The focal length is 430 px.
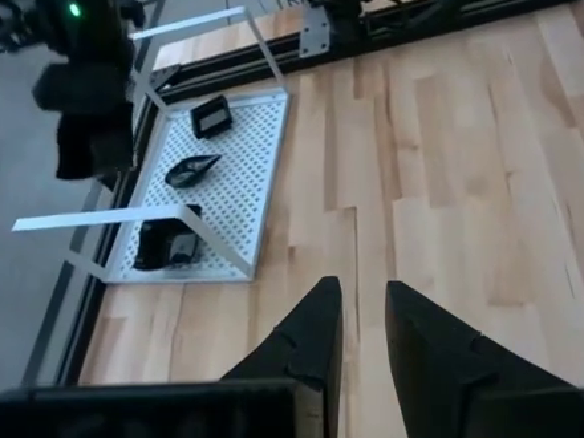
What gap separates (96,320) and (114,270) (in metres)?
0.071

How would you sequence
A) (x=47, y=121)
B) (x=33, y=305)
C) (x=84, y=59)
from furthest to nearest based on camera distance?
(x=47, y=121) > (x=33, y=305) > (x=84, y=59)

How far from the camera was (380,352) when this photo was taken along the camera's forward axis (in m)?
0.428

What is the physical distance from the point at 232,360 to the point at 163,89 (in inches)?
20.32

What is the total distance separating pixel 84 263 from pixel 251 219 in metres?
0.225

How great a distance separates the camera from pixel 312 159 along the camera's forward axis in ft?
1.942

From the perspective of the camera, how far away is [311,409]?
0.050 metres

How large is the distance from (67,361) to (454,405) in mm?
599

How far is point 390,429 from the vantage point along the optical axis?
0.389m

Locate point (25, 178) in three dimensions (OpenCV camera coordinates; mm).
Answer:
(-1464, -223, 2487)

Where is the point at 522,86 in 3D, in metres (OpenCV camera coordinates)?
(0.293, -0.168, 0.523)

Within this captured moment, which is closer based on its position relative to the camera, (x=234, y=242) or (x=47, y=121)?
(x=234, y=242)

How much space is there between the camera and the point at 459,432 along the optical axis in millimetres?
60

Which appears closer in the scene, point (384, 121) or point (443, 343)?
point (443, 343)

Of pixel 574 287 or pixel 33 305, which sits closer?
pixel 574 287

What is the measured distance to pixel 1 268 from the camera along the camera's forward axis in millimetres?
2164

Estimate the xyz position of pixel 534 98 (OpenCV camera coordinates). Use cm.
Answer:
(30.0, -14.9, 50.7)

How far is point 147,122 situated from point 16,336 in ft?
5.236

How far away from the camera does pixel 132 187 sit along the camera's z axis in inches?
27.35

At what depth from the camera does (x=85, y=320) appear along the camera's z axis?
582 mm

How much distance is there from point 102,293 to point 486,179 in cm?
52.2

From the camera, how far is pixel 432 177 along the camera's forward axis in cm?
50.7

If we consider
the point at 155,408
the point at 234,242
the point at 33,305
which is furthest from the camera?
the point at 33,305
